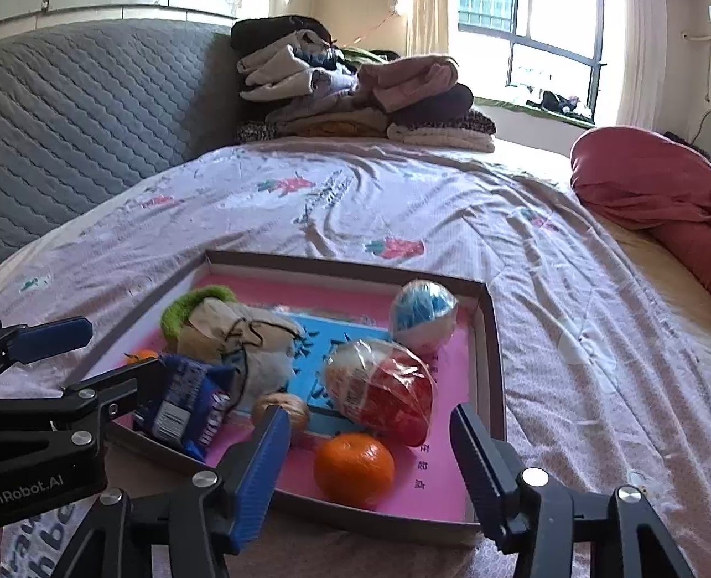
Q1. distance from camera to pixel (265, 300)? Roughly is fine.
A1. 32 centimeters.

Q2. i need the depth for pixel (401, 421)
Roughly is fine.
A2. 17 centimeters.

Q3. What is the distance between the camera and pixel (125, 154)? Roughly is fine.
A3. 75 centimeters.

Q4. Estimate depth: pixel (233, 274). Roughly is fine.
A4. 36 centimeters.

